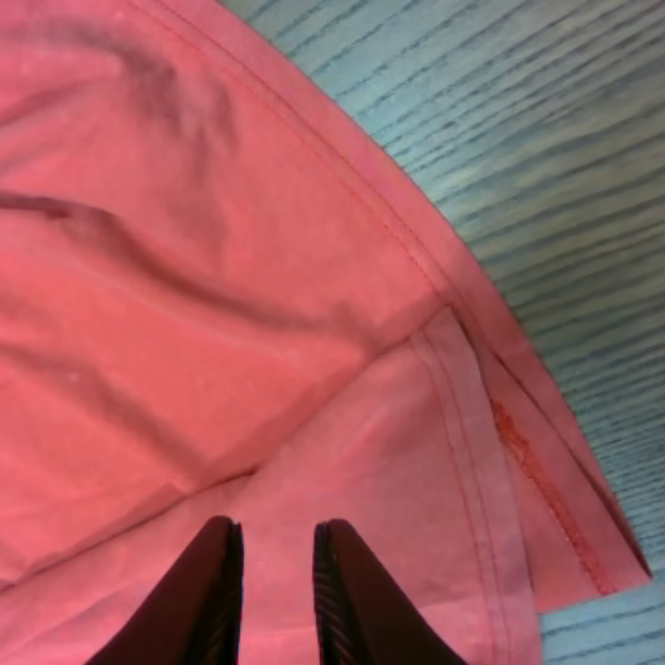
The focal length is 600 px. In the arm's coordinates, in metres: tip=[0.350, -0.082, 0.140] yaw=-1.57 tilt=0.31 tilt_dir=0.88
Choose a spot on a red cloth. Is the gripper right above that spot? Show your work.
Red cloth: pixel (143, 322)
Spot straight below the gripper: (370, 335)
Gap right in the picture ≈ -0.098 m
Gap up in the picture ≈ 0.000 m
Picture right, in the arm's axes = (cos(yaw), sin(yaw)) = (cos(-1.57), sin(-1.57)) = (0.001, -1.000)
Picture up, in the arm's axes = (-sin(yaw), cos(yaw)) = (1.000, 0.001)
Move = gap right × picture right + gap up × picture up = -0.098 × (0.001, -1.000) + 0.000 × (1.000, 0.001) = (0.000, 0.098) m
Target = tip + move = (0.350, -0.082) + (0.000, 0.098) = (0.350, 0.016) m
Distance to move = √(0.000² + 0.098²) = 0.098 m
Lined up (within 0.02 m)? 0.098 ≥ 0.02, so no
